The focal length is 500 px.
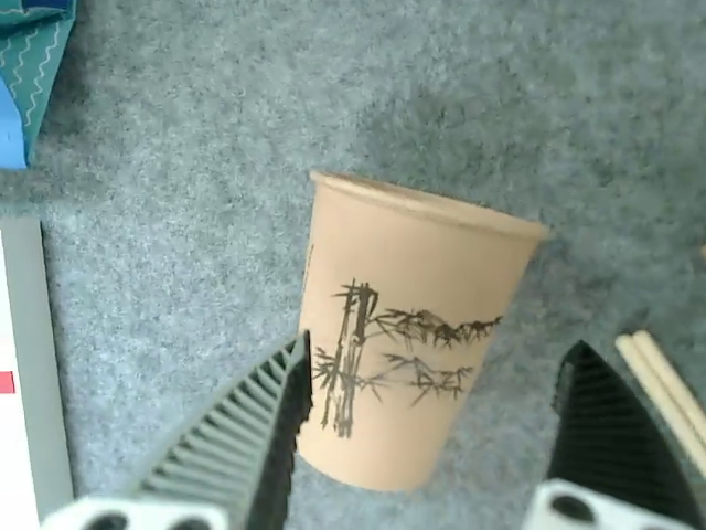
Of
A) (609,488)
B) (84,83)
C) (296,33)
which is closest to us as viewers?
(609,488)

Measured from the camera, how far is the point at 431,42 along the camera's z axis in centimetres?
18.5

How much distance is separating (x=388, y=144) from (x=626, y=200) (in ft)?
0.282

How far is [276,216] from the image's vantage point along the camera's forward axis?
0.661 ft

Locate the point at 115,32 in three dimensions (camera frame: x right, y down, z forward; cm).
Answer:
(-10.0, -9.9, 21.2)

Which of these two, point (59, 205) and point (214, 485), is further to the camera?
point (59, 205)

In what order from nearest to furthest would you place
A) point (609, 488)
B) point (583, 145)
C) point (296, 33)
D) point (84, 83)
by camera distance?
point (609, 488), point (583, 145), point (296, 33), point (84, 83)

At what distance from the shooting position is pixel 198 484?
0.080 metres

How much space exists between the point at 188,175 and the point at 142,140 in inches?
1.00

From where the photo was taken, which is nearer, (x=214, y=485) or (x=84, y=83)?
(x=214, y=485)

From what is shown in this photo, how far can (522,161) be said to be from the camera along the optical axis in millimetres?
180

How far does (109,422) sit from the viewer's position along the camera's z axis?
0.225 metres

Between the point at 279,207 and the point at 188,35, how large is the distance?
8.0 centimetres

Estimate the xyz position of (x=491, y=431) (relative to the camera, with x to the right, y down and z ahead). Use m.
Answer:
(0.053, 0.062, 0.188)

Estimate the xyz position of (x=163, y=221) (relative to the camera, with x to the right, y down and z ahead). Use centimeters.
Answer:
(-8.0, -1.9, 21.3)

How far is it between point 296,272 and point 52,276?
0.116m

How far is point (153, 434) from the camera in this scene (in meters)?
0.221

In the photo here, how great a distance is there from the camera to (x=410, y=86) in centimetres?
18.7

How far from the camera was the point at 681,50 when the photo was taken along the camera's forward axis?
6.58 inches

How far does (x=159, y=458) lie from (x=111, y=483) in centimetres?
17.5

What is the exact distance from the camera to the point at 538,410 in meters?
0.184

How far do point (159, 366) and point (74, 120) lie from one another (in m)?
0.113
